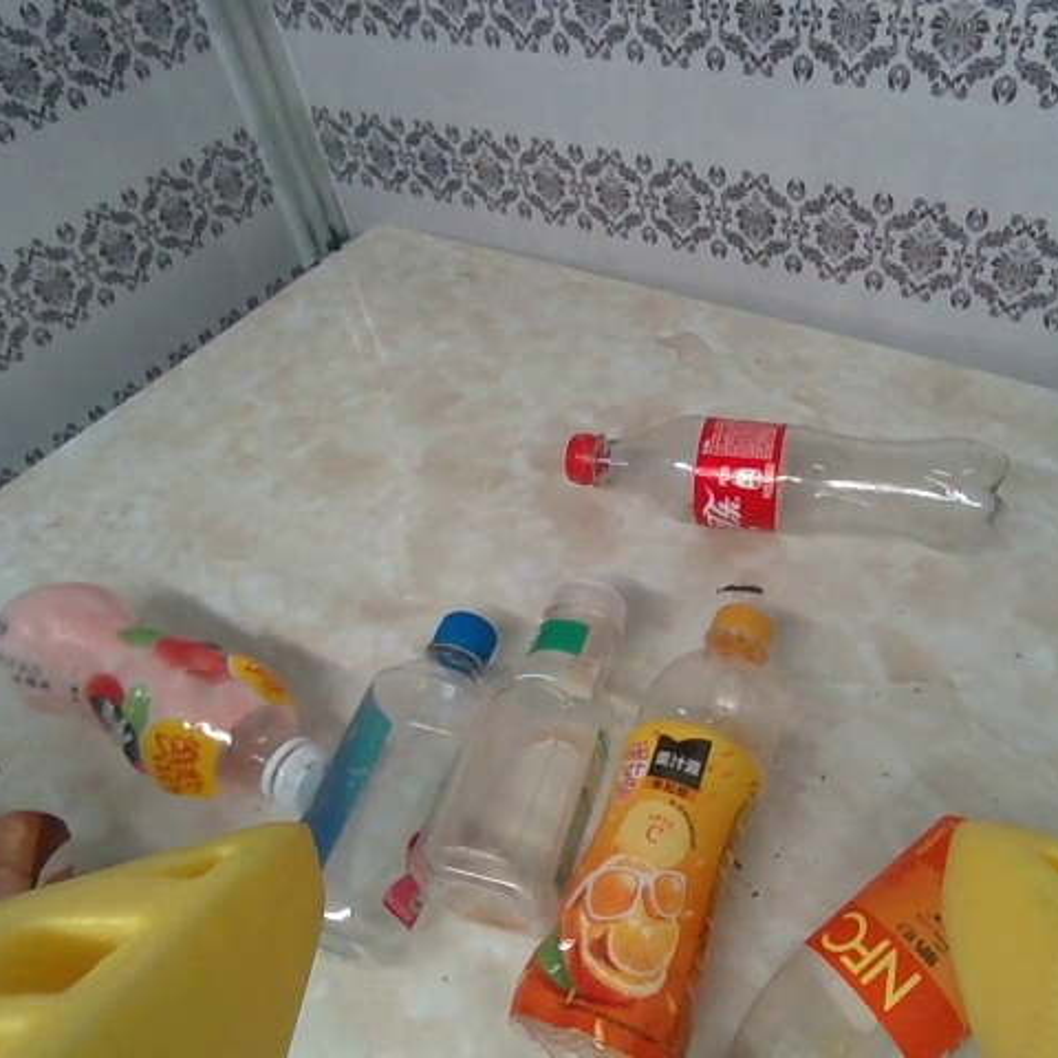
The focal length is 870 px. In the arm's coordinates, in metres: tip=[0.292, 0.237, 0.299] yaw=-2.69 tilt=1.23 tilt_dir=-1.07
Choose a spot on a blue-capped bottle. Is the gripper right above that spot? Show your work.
Blue-capped bottle: pixel (397, 772)
Spot straight below the gripper: below the picture
Gap right in the picture: about -0.132 m
Gap up in the picture: about 0.155 m
Picture right, in the arm's axes = (cos(yaw), sin(yaw)) = (cos(-2.69), sin(-2.69)) = (-0.900, -0.436)
Picture up, in the arm's axes = (-sin(yaw), cos(yaw)) = (0.436, -0.900)
Move = gap right * picture right + gap up * picture up = -0.132 * (-0.900, -0.436) + 0.155 * (0.436, -0.900) = (0.186, -0.082) m
Target = tip + move = (0.292, 0.237) + (0.186, -0.082) = (0.478, 0.155) m
Length of the move = sqrt(0.186^2 + (-0.082)^2) = 0.203 m
Lined up (within 0.02 m)? 0.203 >= 0.02, so no
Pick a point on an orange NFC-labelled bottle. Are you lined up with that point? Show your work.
Orange NFC-labelled bottle: pixel (876, 986)
Spot straight below the gripper: below the picture
Gap right in the picture: about 0.055 m
Gap up in the picture: about 0.054 m
Picture right, in the arm's axes = (cos(yaw), sin(yaw)) = (cos(-2.69), sin(-2.69)) = (-0.900, -0.436)
Picture up, in the arm's axes = (-sin(yaw), cos(yaw)) = (0.436, -0.900)
Move = gap right * picture right + gap up * picture up = 0.055 * (-0.900, -0.436) + 0.054 * (0.436, -0.900) = (-0.026, -0.073) m
Target = tip + move = (0.292, 0.237) + (-0.026, -0.073) = (0.266, 0.164) m
Length of the move = sqrt((-0.026)^2 + (-0.073)^2) = 0.077 m
Lined up (within 0.02 m)? 0.077 >= 0.02, so no
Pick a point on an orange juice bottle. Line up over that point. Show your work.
Orange juice bottle: pixel (662, 882)
Spot straight below the gripper: below the picture
Gap right in the picture: about -0.015 m
Gap up in the picture: about 0.092 m
Picture right, in the arm's axes = (cos(yaw), sin(yaw)) = (cos(-2.69), sin(-2.69)) = (-0.900, -0.436)
Picture up, in the arm's axes = (-sin(yaw), cos(yaw)) = (0.436, -0.900)
Move = gap right * picture right + gap up * picture up = -0.015 * (-0.900, -0.436) + 0.092 * (0.436, -0.900) = (0.054, -0.076) m
Target = tip + move = (0.292, 0.237) + (0.054, -0.076) = (0.346, 0.161) m
Length of the move = sqrt(0.054^2 + (-0.076)^2) = 0.093 m
Already lined up (within 0.02 m)? 0.093 >= 0.02, so no
